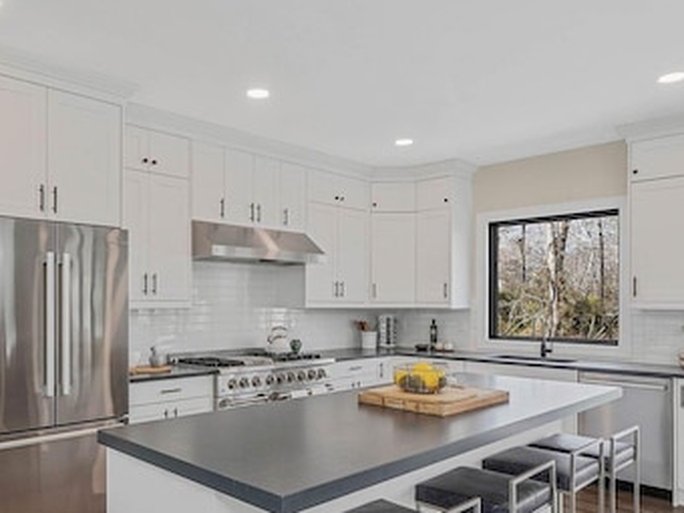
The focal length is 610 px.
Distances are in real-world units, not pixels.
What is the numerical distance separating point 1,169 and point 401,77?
2.28 meters

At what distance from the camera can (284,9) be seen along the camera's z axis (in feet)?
9.24

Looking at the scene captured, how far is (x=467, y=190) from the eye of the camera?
6.00 meters

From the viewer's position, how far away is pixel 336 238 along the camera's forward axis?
5.59m

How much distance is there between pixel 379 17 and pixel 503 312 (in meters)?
3.62

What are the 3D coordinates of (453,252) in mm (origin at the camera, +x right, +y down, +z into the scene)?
(1002, -17, 5725)

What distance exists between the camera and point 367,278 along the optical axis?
5882mm

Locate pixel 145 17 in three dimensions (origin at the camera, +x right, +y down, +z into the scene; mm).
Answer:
(-913, -1094, 2831)

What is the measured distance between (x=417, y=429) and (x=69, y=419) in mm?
2056

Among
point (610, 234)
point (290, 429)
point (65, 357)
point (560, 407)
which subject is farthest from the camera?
point (610, 234)

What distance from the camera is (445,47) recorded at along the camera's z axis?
3.29 m

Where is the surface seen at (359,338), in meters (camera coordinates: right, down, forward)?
(0.16, 0.86, 6.24)

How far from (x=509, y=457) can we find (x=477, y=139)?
3021mm

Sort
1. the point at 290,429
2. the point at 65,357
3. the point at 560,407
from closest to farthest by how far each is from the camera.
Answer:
the point at 290,429
the point at 560,407
the point at 65,357

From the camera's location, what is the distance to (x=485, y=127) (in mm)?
4761

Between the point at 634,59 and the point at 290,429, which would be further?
the point at 634,59

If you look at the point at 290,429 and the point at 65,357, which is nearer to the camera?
the point at 290,429

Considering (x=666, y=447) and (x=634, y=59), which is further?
(x=666, y=447)

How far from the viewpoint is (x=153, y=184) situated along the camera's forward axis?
13.8 ft

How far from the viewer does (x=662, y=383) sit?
14.0 feet

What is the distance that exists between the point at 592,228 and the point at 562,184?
17.8 inches

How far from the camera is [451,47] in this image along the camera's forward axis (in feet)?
10.8

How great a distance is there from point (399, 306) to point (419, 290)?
24 cm
